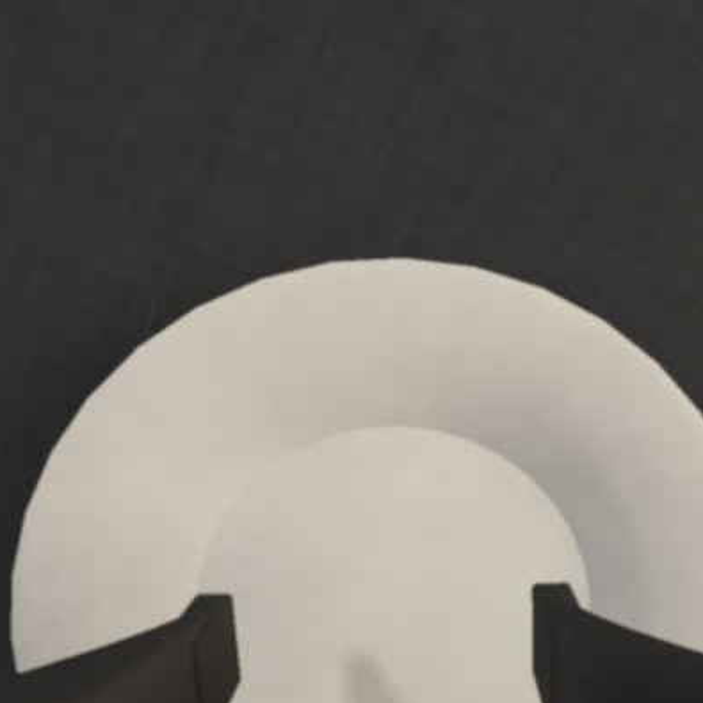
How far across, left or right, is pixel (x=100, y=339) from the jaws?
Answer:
7.1 centimeters to the left
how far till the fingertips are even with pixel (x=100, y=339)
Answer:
approximately 5.1 centimeters
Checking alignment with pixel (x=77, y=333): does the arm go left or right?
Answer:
left
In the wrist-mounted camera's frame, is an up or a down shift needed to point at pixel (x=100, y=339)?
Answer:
up
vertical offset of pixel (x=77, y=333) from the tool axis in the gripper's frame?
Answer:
5.0 centimeters up
